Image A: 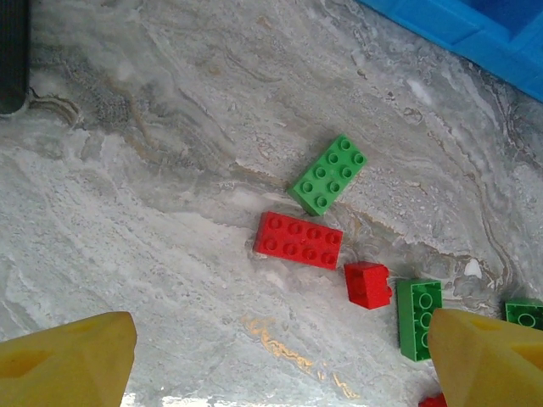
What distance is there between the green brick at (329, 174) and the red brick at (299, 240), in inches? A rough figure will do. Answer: 2in.
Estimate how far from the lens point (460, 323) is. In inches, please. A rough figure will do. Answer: 3in.
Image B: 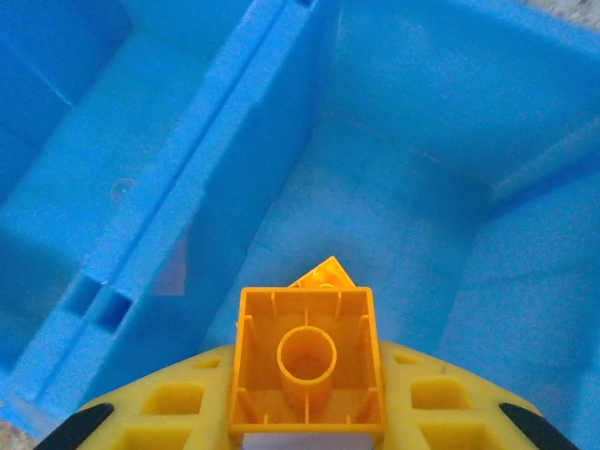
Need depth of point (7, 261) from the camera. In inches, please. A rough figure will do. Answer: 9in.
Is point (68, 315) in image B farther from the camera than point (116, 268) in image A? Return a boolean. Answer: False
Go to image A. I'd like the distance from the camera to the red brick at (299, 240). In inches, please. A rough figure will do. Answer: 10in.
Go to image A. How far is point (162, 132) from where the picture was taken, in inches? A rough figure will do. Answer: 10in.
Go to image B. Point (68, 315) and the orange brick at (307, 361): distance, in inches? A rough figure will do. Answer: 3in.
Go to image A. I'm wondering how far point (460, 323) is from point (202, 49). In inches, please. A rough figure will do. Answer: 10in.
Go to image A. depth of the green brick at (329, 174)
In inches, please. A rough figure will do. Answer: 10in.
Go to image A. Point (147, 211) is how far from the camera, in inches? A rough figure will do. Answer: 10in.
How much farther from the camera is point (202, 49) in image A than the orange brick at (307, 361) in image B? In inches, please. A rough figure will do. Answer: 7in.
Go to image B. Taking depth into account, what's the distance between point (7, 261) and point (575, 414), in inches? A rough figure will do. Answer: 11in.
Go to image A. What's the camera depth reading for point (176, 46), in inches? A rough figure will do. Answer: 10in.
